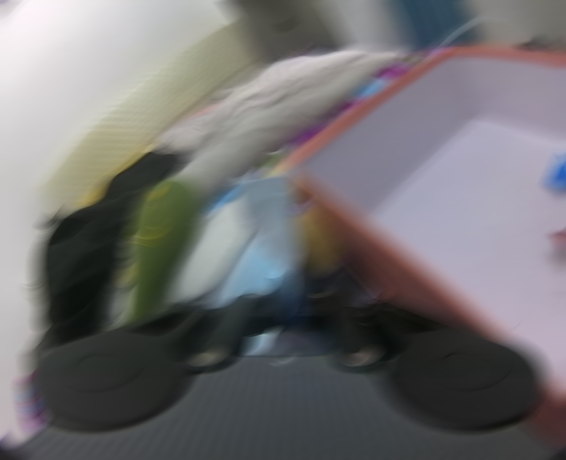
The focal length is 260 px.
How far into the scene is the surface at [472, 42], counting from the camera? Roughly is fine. 1.3 m
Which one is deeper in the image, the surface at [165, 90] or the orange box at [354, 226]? the surface at [165, 90]
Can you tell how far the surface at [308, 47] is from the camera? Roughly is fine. 1.7 m
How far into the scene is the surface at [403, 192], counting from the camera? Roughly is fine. 0.3 m
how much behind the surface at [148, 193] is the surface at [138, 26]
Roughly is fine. 1.0 m
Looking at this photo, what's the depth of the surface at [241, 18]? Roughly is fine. 1.5 m
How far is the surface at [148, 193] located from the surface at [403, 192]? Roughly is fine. 0.3 m
